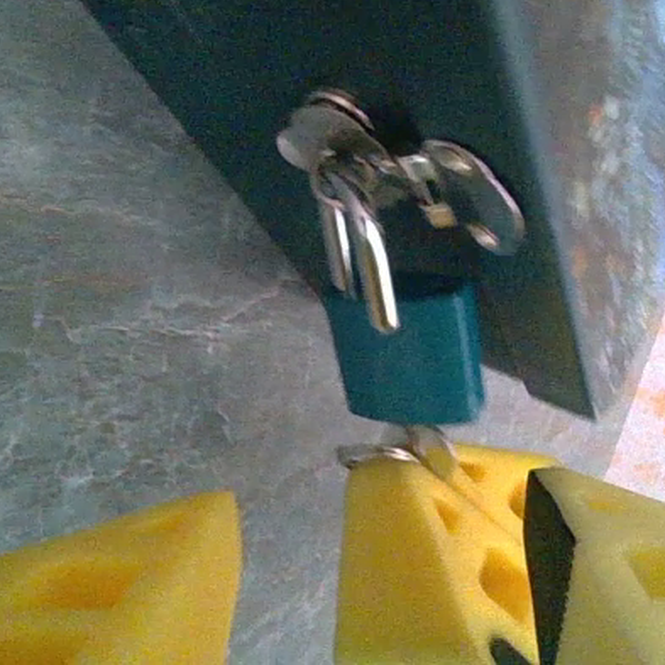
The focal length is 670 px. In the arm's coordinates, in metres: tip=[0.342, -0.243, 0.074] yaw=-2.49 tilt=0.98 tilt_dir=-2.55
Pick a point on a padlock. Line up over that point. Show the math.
Padlock: pixel (408, 347)
Spot straight below the gripper: (108, 360)
Offset right in the image ~ 0.022 m
Offset up in the image ~ 0.011 m
Image right, in the arm's axes = (cos(yaw), sin(yaw)) = (cos(-2.49), sin(-2.49)) = (-0.795, -0.606)
Image up, in the arm's axes = (-sin(yaw), cos(yaw)) = (0.606, -0.795)
Move = offset right * image right + offset up * image up = 0.022 * (-0.795, -0.606) + 0.011 * (0.606, -0.795) = (-0.011, -0.022) m
Goal = tip + move = (0.342, -0.243) + (-0.011, -0.022) = (0.331, -0.265) m
Distance to move = sqrt((-0.011)**2 + (-0.022)**2) = 0.025 m
Lined up already (within 0.02 m)? 0.025 >= 0.02, so no
